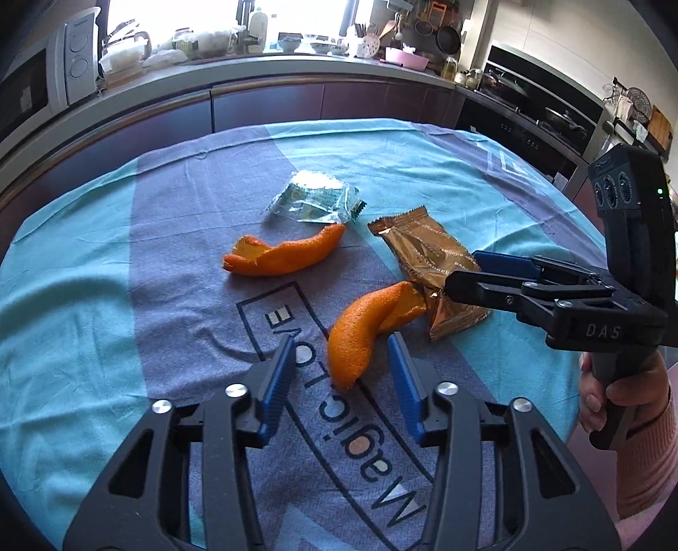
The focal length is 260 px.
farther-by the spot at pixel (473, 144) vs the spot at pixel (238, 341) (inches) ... 11.9
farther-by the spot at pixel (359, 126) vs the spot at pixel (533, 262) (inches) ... 7.3
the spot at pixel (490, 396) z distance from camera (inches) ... 5.0
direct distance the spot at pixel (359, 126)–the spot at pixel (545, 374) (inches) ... 15.0
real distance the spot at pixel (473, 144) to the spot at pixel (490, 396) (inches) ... 19.1
